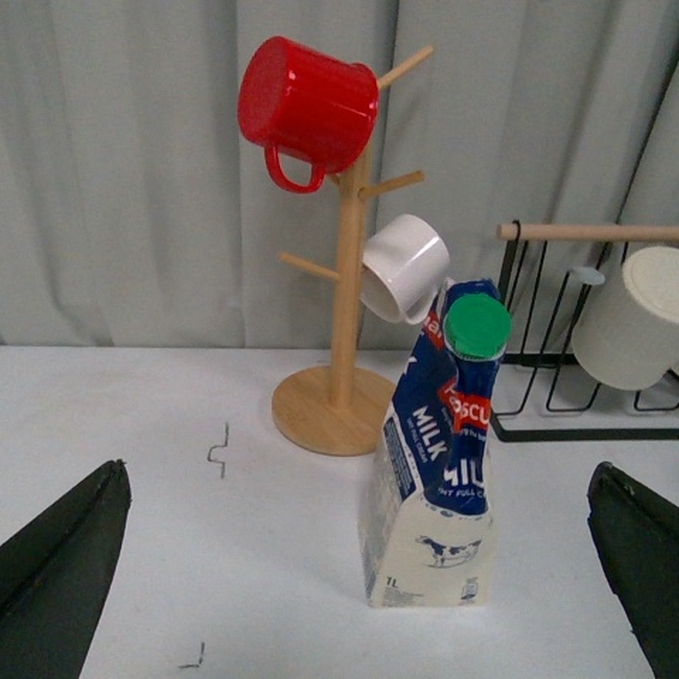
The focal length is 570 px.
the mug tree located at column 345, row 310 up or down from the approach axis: Down.
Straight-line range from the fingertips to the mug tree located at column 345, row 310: 36.8 centimeters.
